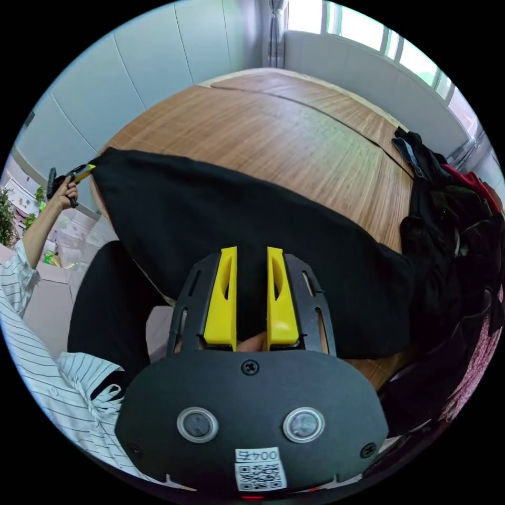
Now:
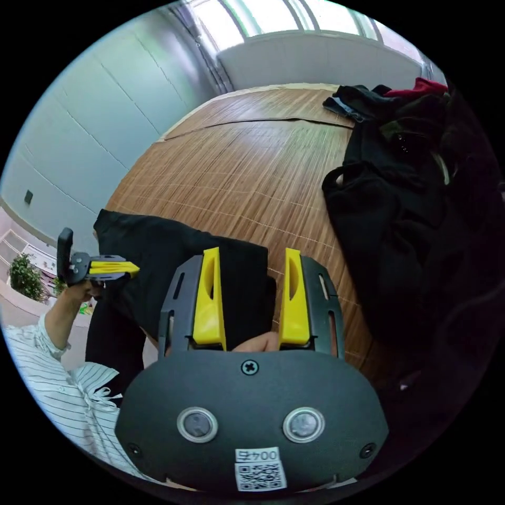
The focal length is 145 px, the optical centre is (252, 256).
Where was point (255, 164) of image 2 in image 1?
[355, 174]
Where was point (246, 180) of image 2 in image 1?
[351, 187]
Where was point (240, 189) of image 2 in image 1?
[347, 193]
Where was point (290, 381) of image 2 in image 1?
on the gripper
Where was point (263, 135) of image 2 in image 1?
[353, 144]
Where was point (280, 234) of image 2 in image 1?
hidden
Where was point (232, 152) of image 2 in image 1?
[327, 144]
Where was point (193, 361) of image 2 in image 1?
on the gripper
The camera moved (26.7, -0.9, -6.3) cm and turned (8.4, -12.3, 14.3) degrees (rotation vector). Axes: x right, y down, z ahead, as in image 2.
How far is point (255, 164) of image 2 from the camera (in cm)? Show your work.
Same point in image 1: (355, 174)
Lens distortion: too large to triangulate
Estimated depth ≈ 33.2 cm
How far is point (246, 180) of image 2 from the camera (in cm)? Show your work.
Same point in image 1: (351, 187)
Lens distortion: too large to triangulate
Estimated depth ≈ 31.9 cm
